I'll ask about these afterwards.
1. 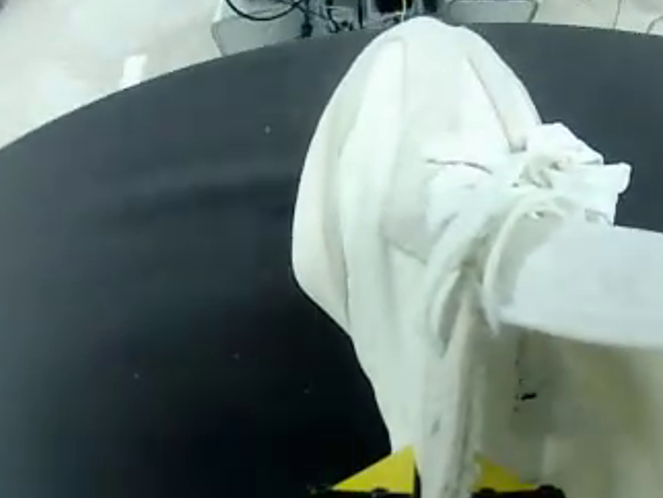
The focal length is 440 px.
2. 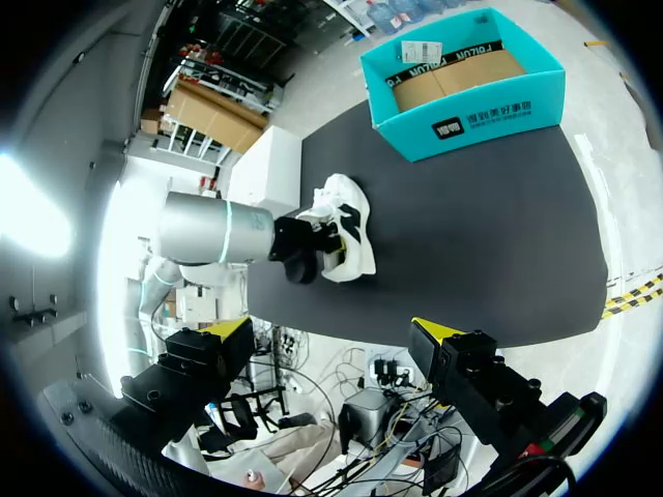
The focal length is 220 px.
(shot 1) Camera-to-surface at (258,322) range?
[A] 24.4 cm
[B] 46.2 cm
[A]

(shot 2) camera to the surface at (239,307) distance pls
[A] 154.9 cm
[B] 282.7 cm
[B]

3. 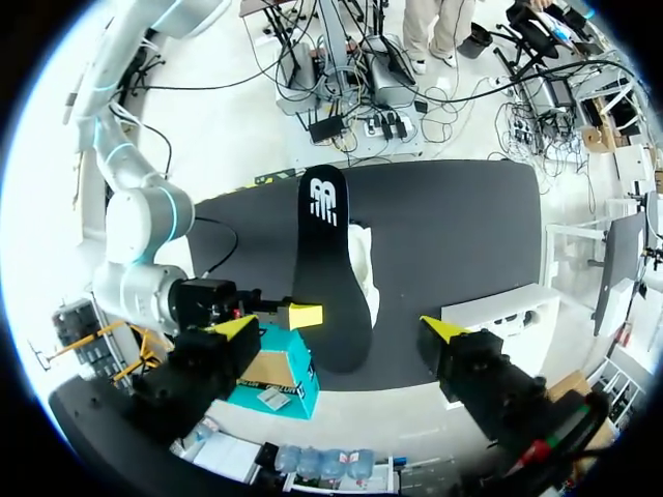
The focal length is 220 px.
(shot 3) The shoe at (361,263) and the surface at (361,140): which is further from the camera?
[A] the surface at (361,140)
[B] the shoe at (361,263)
[A]

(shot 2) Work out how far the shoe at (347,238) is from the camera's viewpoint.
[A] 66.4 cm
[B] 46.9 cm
[B]

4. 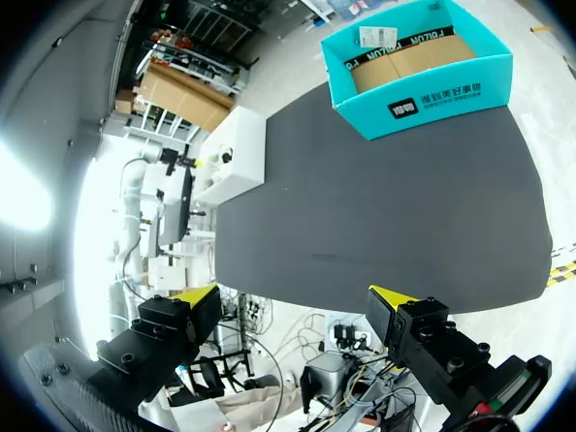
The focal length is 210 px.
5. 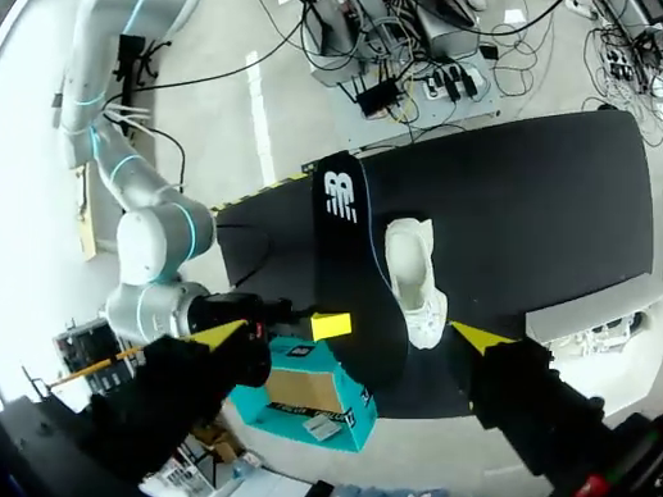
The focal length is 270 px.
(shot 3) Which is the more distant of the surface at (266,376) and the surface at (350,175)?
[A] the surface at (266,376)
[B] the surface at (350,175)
[A]

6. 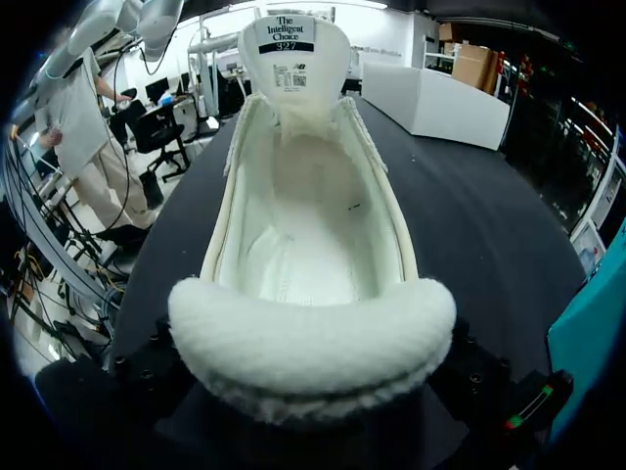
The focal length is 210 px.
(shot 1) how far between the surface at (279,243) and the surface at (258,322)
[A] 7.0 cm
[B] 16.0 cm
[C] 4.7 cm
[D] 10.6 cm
[C]

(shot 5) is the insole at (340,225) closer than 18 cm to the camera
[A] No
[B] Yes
[A]

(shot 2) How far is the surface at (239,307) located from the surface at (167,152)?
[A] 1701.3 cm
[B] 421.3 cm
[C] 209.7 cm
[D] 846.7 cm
[B]

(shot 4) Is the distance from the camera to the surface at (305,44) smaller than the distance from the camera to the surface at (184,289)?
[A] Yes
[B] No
[A]

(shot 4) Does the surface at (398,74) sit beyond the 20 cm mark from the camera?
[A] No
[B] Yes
[B]

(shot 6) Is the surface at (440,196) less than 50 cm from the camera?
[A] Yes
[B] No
[A]

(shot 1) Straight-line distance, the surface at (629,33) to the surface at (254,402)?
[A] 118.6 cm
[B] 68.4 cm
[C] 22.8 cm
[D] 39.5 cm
[D]

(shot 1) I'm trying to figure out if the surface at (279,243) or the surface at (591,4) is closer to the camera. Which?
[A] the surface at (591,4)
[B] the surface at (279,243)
[B]

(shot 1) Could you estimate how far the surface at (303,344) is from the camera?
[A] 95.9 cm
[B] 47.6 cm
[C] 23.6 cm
[C]

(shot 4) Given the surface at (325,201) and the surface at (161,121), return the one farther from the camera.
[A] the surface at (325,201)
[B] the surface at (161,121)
[B]

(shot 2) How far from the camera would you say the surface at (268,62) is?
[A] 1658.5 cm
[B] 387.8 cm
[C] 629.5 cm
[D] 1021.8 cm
[B]

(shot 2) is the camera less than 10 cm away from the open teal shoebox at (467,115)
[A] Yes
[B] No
[B]

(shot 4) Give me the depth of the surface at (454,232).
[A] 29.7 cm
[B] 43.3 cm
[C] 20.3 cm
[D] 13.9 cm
[A]

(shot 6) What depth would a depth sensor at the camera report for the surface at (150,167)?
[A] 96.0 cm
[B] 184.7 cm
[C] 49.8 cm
[B]

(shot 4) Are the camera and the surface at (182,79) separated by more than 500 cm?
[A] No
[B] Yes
[A]

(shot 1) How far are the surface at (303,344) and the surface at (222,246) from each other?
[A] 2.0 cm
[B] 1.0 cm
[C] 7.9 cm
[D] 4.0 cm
[C]

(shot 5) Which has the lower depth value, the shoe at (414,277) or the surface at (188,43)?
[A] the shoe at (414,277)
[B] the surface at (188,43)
[A]

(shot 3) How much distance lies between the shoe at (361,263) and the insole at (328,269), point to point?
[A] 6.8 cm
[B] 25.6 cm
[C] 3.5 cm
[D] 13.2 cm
[B]

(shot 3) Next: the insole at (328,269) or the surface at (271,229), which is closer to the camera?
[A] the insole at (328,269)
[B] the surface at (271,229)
[A]

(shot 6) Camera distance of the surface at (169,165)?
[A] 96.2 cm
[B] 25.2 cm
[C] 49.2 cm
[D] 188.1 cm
[D]

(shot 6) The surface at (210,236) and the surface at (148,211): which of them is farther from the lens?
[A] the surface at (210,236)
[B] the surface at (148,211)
[B]

